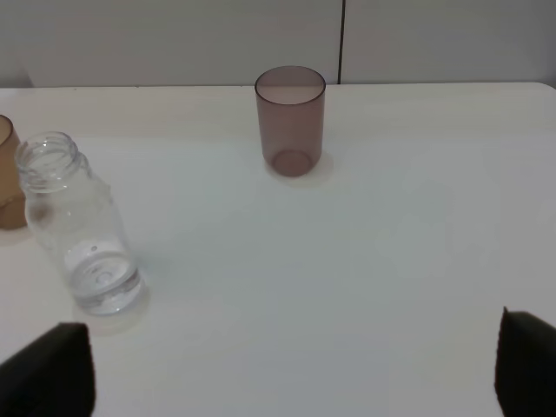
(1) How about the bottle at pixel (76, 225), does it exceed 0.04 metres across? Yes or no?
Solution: yes
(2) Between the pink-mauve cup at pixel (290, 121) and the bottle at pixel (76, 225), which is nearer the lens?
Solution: the bottle
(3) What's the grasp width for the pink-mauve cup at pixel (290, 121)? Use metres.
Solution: about 0.063 metres
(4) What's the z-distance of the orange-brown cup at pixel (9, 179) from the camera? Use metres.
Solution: about 0.481 metres
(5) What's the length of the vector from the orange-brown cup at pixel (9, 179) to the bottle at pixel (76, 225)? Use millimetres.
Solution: about 146 millimetres
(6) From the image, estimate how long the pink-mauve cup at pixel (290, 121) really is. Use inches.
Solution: about 4.4 inches
